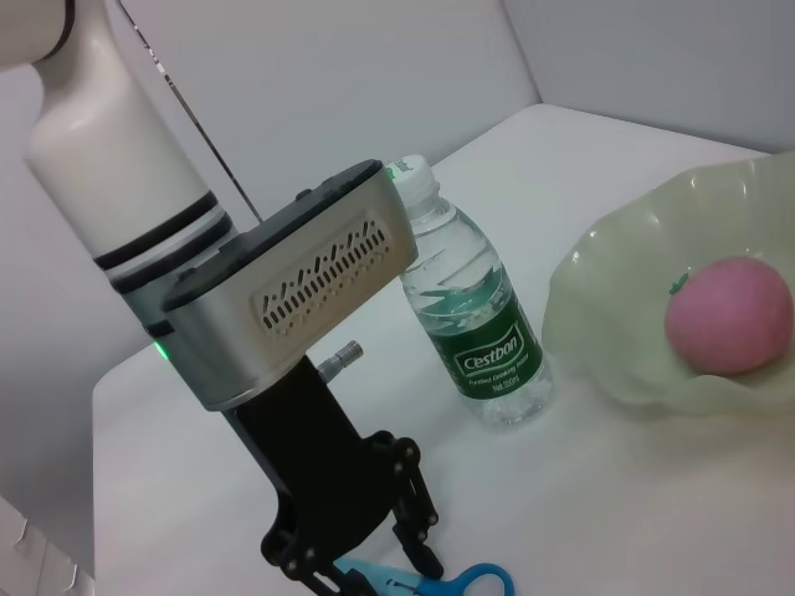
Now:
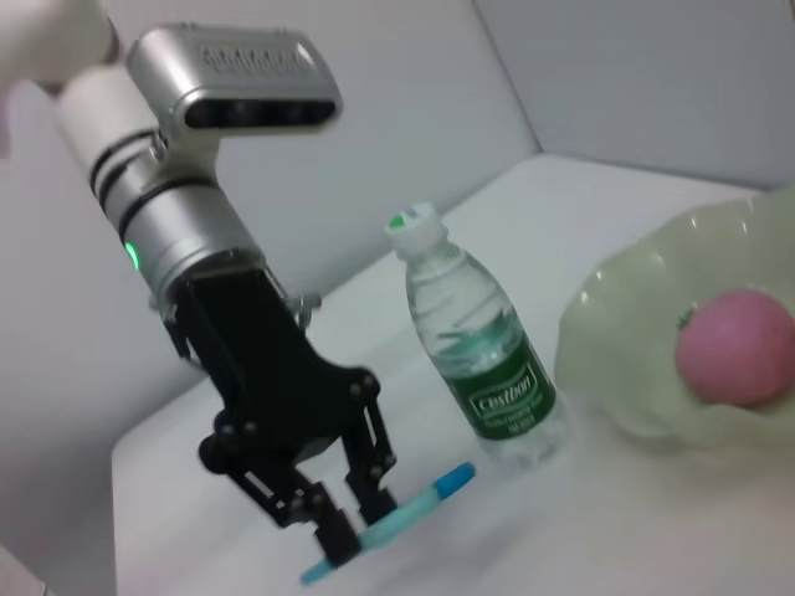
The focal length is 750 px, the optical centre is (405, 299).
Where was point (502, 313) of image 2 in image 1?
[492, 271]
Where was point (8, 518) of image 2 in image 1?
out of view
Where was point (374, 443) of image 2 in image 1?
moved
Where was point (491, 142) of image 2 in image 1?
[489, 89]
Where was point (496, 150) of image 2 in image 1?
[494, 99]
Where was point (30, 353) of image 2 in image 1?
[9, 290]
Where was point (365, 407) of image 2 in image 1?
moved
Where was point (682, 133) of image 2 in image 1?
[687, 89]
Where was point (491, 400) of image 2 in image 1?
[476, 360]
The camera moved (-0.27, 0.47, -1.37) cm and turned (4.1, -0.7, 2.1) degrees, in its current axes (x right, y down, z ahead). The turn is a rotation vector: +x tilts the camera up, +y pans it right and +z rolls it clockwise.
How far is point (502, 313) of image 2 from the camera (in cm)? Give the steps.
Same point in image 1: (492, 271)
Lens distortion: small
Corrected for the turn = (492, 271) rotated by (-4.1, 0.7, -2.1) degrees = (501, 321)
Shift in y = 321 - 313 = 8 px, too small to triangulate
Depth by eye ≈ 43.9 cm
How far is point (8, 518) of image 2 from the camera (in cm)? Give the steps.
Same point in image 1: out of view, so can't triangulate
Depth by eye ≈ 81.7 cm
